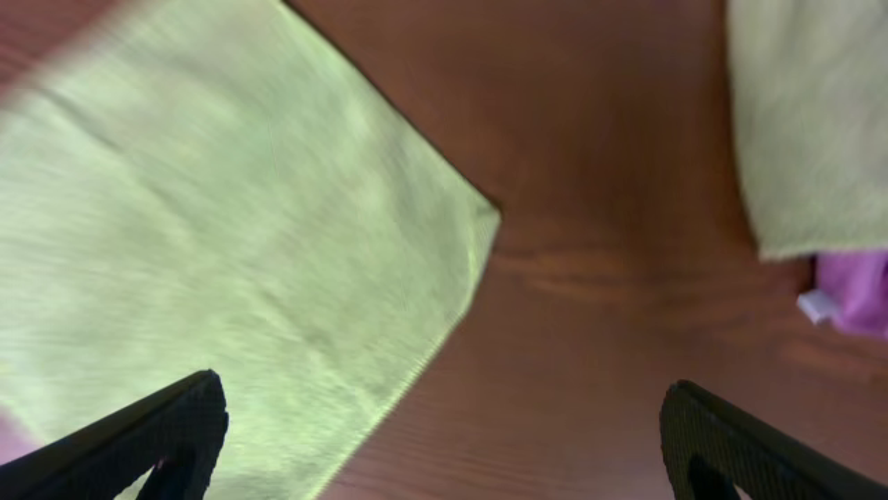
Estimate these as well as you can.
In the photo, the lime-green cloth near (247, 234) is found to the left of the gripper.
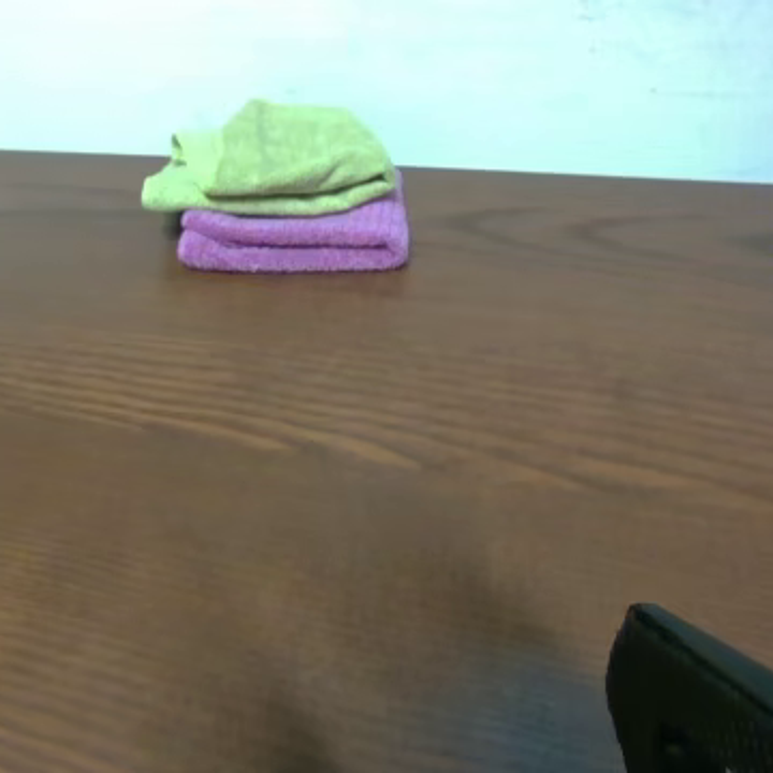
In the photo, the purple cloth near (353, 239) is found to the right of the gripper.
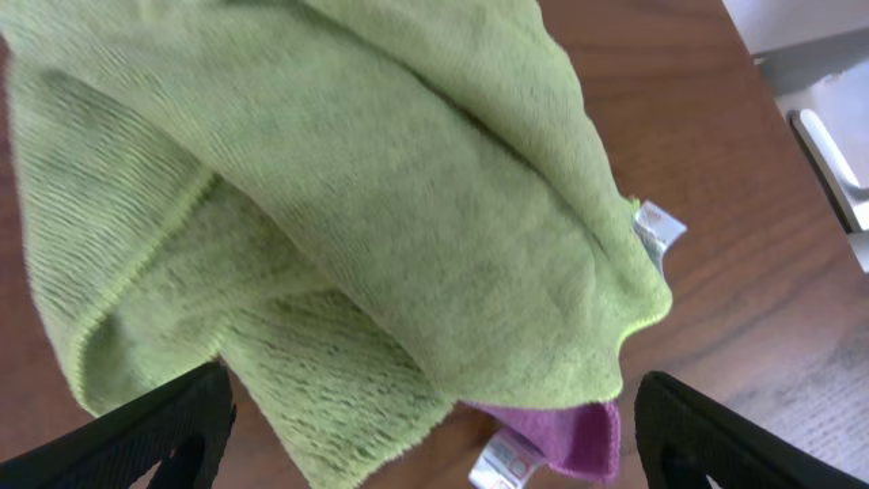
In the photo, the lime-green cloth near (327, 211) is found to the left of the gripper.
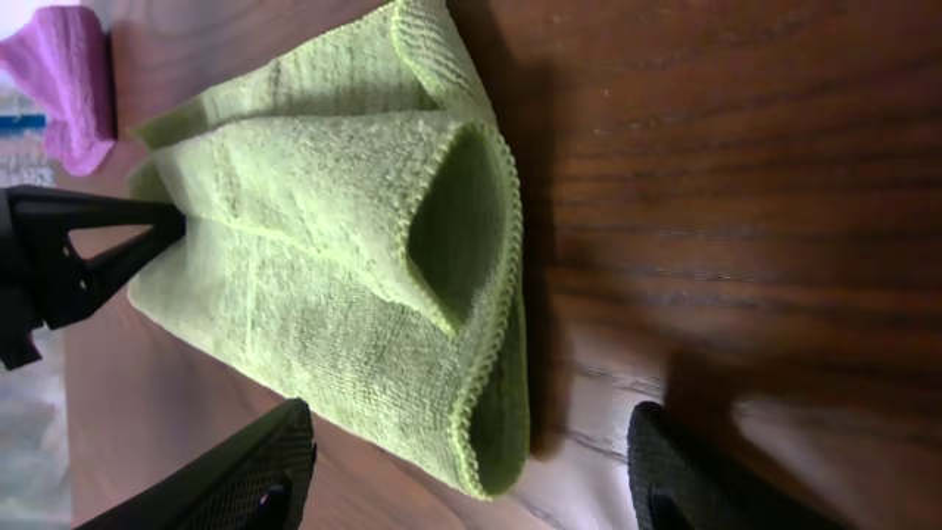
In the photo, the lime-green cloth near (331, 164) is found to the left of the gripper.
